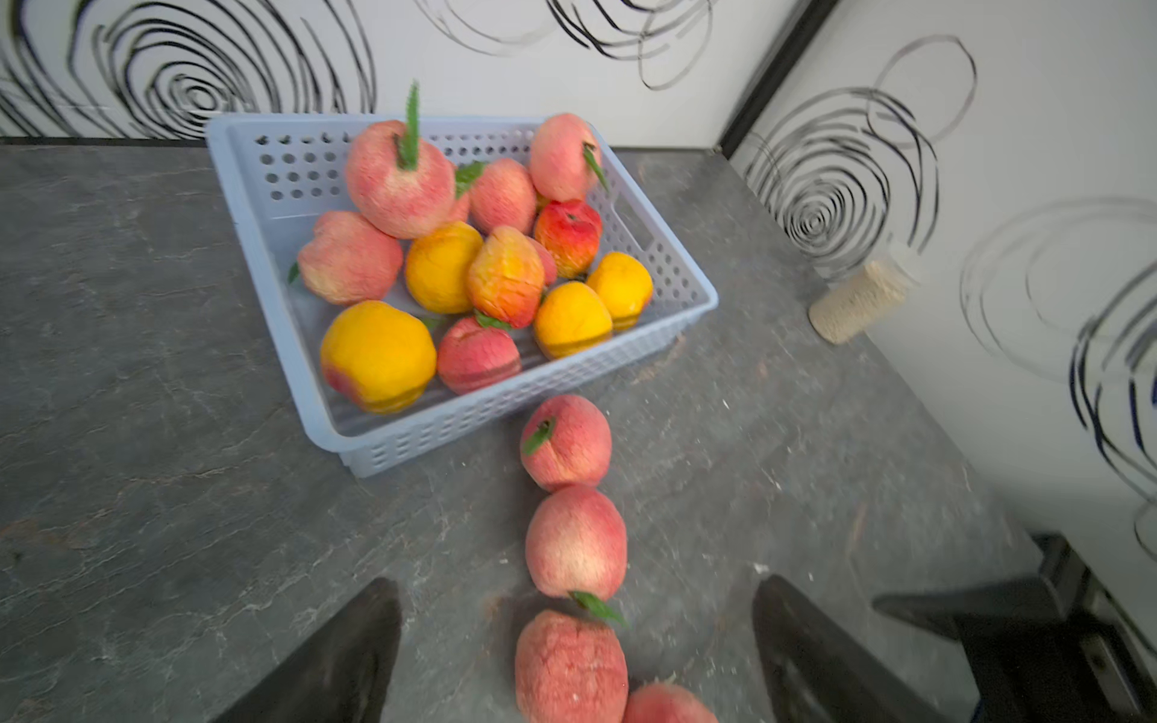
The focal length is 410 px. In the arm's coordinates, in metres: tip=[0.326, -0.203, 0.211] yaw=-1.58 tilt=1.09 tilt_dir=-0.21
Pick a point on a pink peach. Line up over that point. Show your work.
Pink peach: at (568, 651)
Spot straight below the gripper: (458, 631)
Offset right in the image ≈ 0.056 m
Offset up in the image ≈ -0.010 m
Image right, in the arm's axes = (cos(yaw), sin(yaw)) = (cos(-1.58), sin(-1.58)) = (-0.009, -1.000)
Image up, in the arm's axes = (-sin(yaw), cos(yaw)) = (1.000, -0.009)
Move = offset right × image right + offset up × image up = 0.056 × (-0.009, -1.000) + (-0.010) × (1.000, -0.009) = (-0.011, -0.056) m
New position = tip + move = (0.326, -0.203) + (-0.011, -0.056) = (0.315, -0.259) m
Distance to move = √((-0.011)² + (-0.056)²) = 0.057 m
Lined up before the move (within 0.02 m)? 0.057 ≥ 0.02, so no
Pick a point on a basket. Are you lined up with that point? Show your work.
Basket: at (279, 156)
Spot straight below the gripper: (458, 631)
Offset right in the image ≈ -0.189 m
Offset up in the image ≈ 0.292 m
Image right, in the arm's axes = (cos(yaw), sin(yaw)) = (cos(-1.58), sin(-1.58)) = (-0.009, -1.000)
Image up, in the arm's axes = (-sin(yaw), cos(yaw)) = (1.000, -0.009)
Move = offset right × image right + offset up × image up = -0.189 × (-0.009, -1.000) + 0.292 × (1.000, -0.009) = (0.294, 0.186) m
New position = tip + move = (0.326, -0.203) + (0.294, 0.186) = (0.620, -0.017) m
Distance to move = √(0.294² + 0.186²) = 0.348 m
Lined up (within 0.02 m)? 0.348 ≥ 0.02, so no
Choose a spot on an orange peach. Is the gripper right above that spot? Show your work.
Orange peach: at (351, 259)
Spot straight below the gripper: (458, 631)
Offset right in the image ≈ -0.115 m
Offset up in the image ≈ 0.210 m
Image right, in the arm's axes = (cos(yaw), sin(yaw)) = (cos(-1.58), sin(-1.58)) = (-0.009, -1.000)
Image up, in the arm's axes = (-sin(yaw), cos(yaw)) = (1.000, -0.009)
Move = offset right × image right + offset up × image up = -0.115 × (-0.009, -1.000) + 0.210 × (1.000, -0.009) = (0.211, 0.113) m
New position = tip + move = (0.326, -0.203) + (0.211, 0.113) = (0.537, -0.090) m
Distance to move = √(0.211² + 0.113²) = 0.239 m
Lined up (within 0.02 m)? 0.239 ≥ 0.02, so no
